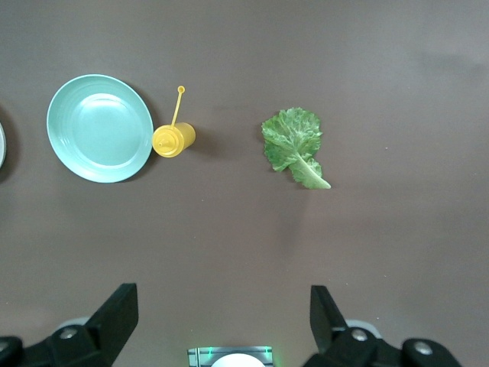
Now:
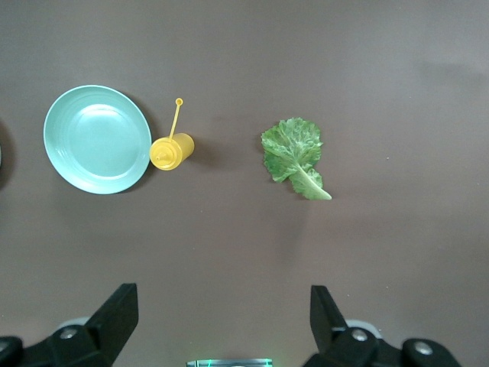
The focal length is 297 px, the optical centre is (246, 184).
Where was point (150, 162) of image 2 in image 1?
[152, 150]
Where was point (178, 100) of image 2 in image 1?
[180, 88]
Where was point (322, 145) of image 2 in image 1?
[321, 135]
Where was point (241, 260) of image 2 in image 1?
[241, 249]
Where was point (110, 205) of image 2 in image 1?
[112, 194]
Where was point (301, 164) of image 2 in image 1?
[301, 154]
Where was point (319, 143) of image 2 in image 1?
[319, 133]
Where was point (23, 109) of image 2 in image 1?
[26, 99]
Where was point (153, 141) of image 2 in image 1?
[155, 129]
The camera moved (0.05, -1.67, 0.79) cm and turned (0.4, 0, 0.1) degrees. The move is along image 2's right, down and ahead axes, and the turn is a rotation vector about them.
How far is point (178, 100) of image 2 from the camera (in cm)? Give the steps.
Same point in image 1: (180, 88)
Lens distortion: small
With the camera's turn undone = (180, 88) rotated by (-0.4, 0, -0.1) degrees = (180, 90)
Disparity in y = 90 - 100 = -10 px
Pixels from centre = 90 - 184 = -94 px
Depth = (focal length * move down - pixels from centre * move ahead) / disparity = (297 * (-1.67) - (-94) * 0.79) / (-10) = (-495.99 - (-74.26)) / (-10) = -421.73 / (-10) = 42.2 cm
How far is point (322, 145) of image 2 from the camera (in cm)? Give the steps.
Same point in image 1: (321, 135)
Lens distortion: small
With the camera's turn undone = (321, 135) rotated by (-0.4, 0, -0.1) degrees = (321, 137)
Disparity in y = 137 - 145 = -8 px, too small to triangulate
Estimated depth ~ 56.9 cm
